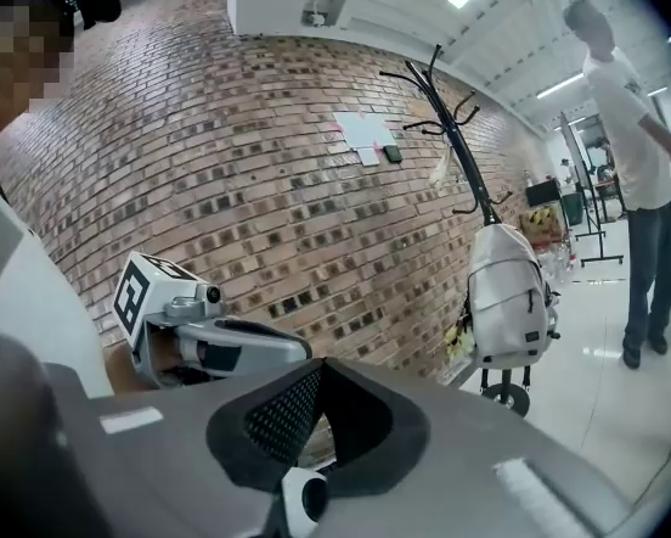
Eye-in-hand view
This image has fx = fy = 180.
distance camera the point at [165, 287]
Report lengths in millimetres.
123 mm
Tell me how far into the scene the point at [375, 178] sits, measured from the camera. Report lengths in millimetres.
766 mm
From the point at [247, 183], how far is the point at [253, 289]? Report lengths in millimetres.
380 mm
